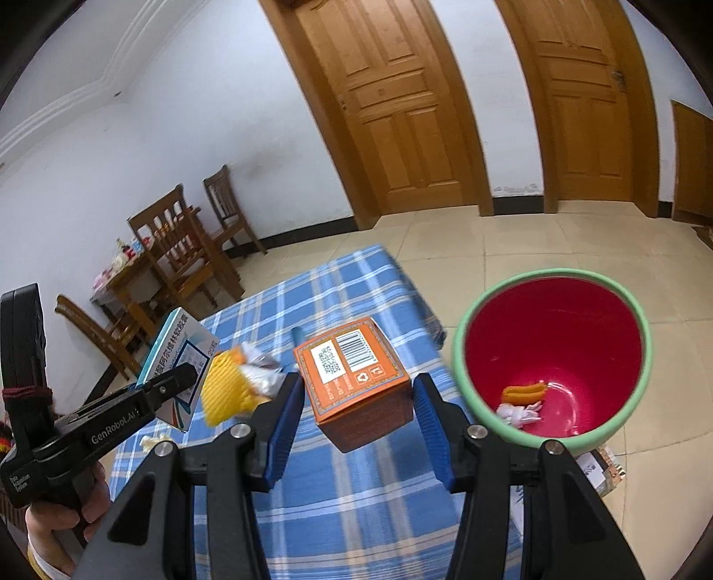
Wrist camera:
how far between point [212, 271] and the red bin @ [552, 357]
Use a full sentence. The straight-line distance between point [212, 271] and the red bin @ [552, 357] is 1743 mm.
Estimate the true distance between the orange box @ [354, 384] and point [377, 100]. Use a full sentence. The distance of the orange box @ [354, 384] from point [377, 100] is about 1950 mm.
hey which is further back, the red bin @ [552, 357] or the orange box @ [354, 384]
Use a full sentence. As for the red bin @ [552, 357] and the orange box @ [354, 384], the farther away is the red bin.
